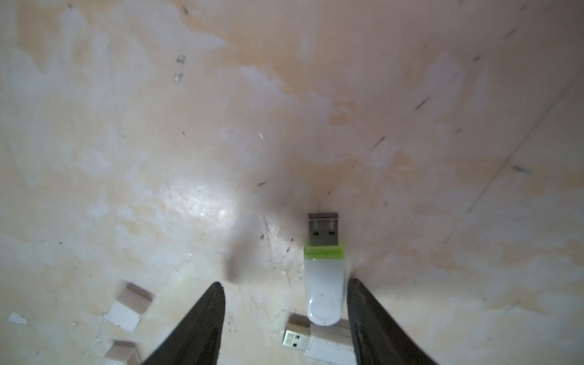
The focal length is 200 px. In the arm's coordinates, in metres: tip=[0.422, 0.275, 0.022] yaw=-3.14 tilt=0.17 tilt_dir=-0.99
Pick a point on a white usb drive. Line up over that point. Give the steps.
White usb drive: pixel (324, 284)
Going straight down, the gripper lands at: (287, 284)
Gap right in the picture ≈ 0.017 m
Gap up in the picture ≈ 0.008 m
Picture right, in the arm's axes = (cos(yaw), sin(yaw)) = (cos(-3.14), sin(-3.14)) = (-1.000, -0.002)
Picture up, in the arm's axes = (-sin(yaw), cos(yaw)) = (0.002, -1.000)
Move = gap right * picture right + gap up * picture up = 0.017 * (-1.000, -0.002) + 0.008 * (0.002, -1.000) = (-0.017, -0.008) m
Target = tip + move = (0.422, 0.275) + (-0.017, -0.008) = (0.405, 0.267) m
Distance to move = sqrt((-0.017)^2 + (-0.008)^2) = 0.019 m
Lined up to begin with (within 0.02 m)? 0.019 < 0.02, so yes
